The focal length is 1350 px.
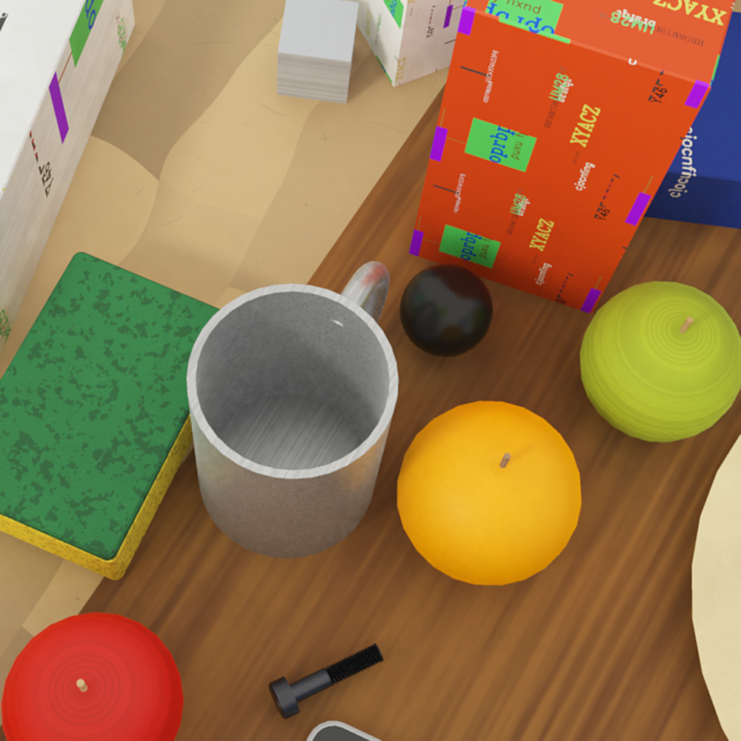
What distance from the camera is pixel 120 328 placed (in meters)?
0.544

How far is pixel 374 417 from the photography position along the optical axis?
526 millimetres

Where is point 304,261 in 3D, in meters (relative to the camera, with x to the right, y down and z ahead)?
(-0.029, -0.048, 0.604)

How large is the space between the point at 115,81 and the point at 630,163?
0.261 m

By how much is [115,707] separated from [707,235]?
341 mm

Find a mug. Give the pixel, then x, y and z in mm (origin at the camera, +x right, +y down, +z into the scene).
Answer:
(293, 412), at (-33, 18, 570)

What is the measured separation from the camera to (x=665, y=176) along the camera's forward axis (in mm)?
592

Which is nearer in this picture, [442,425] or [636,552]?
[442,425]

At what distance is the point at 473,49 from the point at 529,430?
0.143 meters

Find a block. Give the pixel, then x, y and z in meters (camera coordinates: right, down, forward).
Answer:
(316,49), at (-0.024, -0.145, 0.609)

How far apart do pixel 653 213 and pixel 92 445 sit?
0.276m

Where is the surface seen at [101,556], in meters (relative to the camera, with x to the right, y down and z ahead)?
(-0.101, 0.070, 0.508)

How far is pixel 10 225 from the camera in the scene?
0.541 meters

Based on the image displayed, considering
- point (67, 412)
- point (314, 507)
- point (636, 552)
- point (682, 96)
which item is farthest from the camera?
point (636, 552)

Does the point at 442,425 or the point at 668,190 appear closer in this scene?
the point at 442,425

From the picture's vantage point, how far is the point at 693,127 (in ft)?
1.963

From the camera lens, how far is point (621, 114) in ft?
1.548

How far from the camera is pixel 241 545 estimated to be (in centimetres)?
54.8

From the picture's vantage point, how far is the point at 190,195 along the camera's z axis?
2.009 ft
